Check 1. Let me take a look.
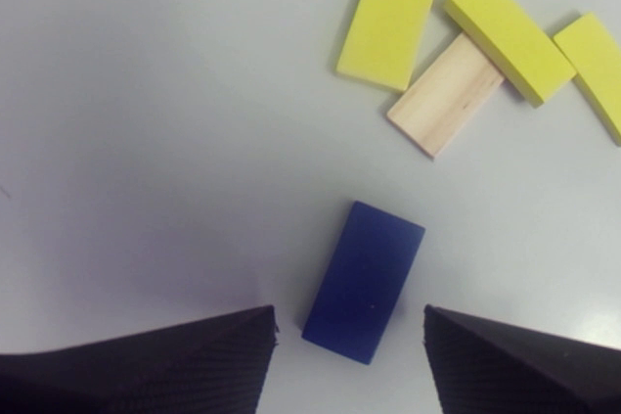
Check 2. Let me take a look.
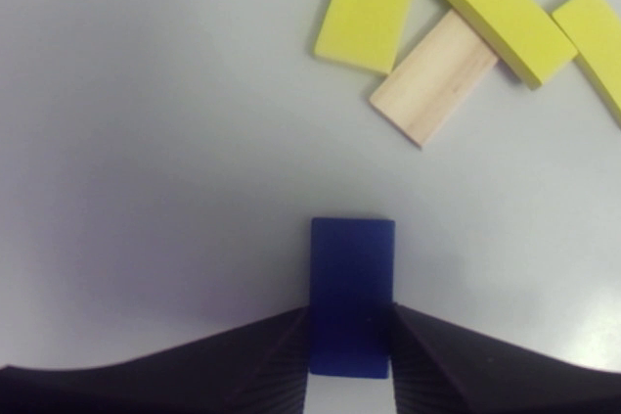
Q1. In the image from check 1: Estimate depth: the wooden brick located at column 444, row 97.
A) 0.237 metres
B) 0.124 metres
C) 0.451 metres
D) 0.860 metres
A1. B

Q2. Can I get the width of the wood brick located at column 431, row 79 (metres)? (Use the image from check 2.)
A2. 0.019 metres

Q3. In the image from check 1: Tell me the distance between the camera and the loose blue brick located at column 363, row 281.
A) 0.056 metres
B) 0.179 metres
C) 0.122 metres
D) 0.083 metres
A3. C

